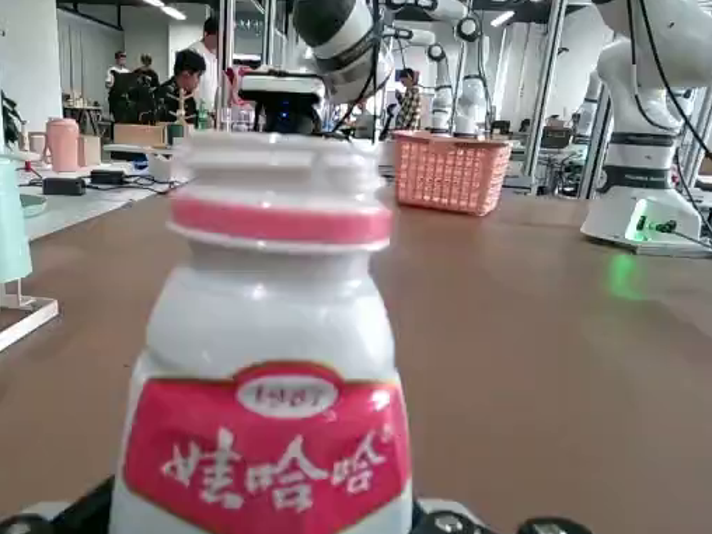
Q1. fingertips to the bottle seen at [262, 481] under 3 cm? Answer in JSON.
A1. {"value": false}

